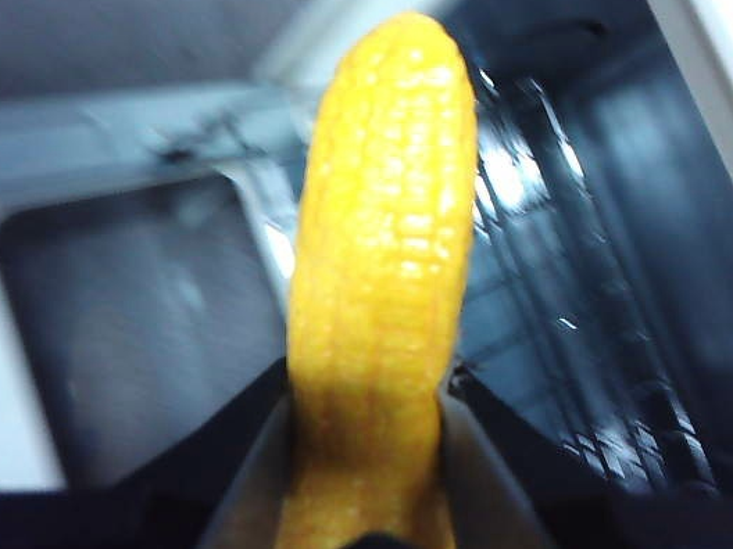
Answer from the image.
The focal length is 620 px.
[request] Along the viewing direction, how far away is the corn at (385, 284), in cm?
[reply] approximately 10.3 cm
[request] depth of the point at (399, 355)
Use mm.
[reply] approximately 104 mm
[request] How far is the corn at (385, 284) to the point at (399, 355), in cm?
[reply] approximately 1.2 cm
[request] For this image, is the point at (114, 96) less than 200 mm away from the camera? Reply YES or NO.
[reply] NO
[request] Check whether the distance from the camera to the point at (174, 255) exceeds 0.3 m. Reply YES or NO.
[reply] NO
